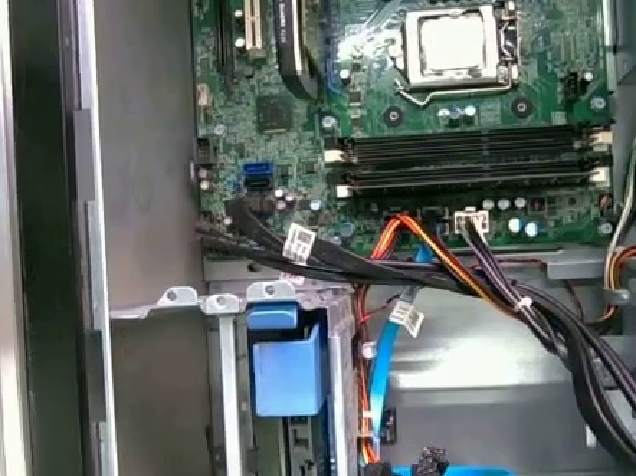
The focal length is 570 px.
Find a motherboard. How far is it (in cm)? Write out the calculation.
Pixel: (394, 62)
Edges: (196, 84), (607, 77)
Span in pixels = √((607 − 196)² + (84 − 77)²) = 411 px
Real span ≈ 24.4 cm
Depth = focal length × real span ÷ span in pixels = 570 × 24.4 ÷ 411 = 33.8 cm
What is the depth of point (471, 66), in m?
0.329
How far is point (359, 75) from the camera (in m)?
0.339
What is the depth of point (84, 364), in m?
0.192
